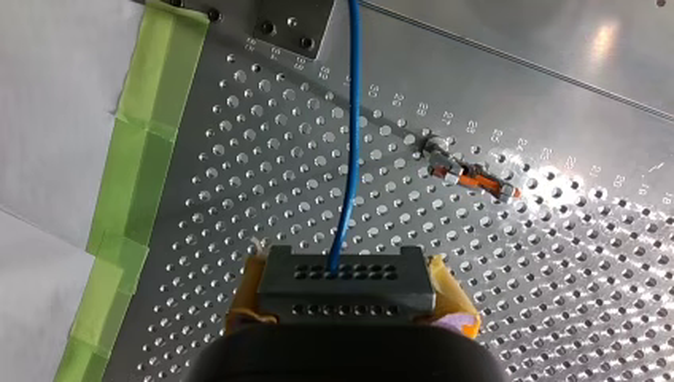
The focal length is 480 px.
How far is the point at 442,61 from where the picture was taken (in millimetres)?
358

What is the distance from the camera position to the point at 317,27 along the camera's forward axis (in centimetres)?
35.4

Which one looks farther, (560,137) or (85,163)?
(85,163)

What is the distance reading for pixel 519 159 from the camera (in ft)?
1.213

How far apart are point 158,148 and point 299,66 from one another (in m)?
0.132

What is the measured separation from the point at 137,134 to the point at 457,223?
0.870 feet

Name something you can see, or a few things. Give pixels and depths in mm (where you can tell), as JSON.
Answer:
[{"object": "dark grey connector", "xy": [345, 282]}, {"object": "orange-tipped clip", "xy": [477, 179], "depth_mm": 217}, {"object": "blue cable", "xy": [353, 134]}]

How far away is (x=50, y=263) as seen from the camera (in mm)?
416

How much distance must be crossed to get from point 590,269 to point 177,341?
1.153ft

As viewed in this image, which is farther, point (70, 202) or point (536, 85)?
point (70, 202)

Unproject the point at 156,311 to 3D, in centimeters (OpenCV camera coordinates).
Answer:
(-15.9, 9.3, 41.8)

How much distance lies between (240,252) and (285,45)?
16.9 centimetres

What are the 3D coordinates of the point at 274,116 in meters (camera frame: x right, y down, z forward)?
(-0.051, -0.068, 0.374)

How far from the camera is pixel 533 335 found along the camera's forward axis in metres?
0.399

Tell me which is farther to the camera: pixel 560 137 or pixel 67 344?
pixel 67 344

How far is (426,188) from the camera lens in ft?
1.242

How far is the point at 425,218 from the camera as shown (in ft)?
1.258

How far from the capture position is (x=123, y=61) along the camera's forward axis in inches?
14.73
